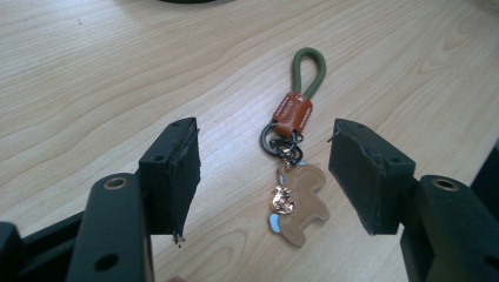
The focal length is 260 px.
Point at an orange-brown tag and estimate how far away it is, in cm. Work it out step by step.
Location: (292, 114)
Opposite edges: (278, 108), (305, 121)
Size in the image = sqrt((305 - 278)^2 + (121 - 108)^2) = 30 px
Actual size: about 2.4 cm
Distance = focal length * actual size / size in the image = 260 * 2.4 / 30 = 20.8 cm
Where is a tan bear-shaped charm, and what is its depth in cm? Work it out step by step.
Location: (301, 179)
Opposite edges: (299, 165), (299, 246)
Size in the image = 246 - 165 = 81 px
Actual size: about 5.5 cm
Distance = focal length * actual size / size in the image = 260 * 5.5 / 81 = 17.7 cm
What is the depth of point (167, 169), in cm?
7.7
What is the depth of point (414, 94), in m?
0.259
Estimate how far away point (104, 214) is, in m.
0.062
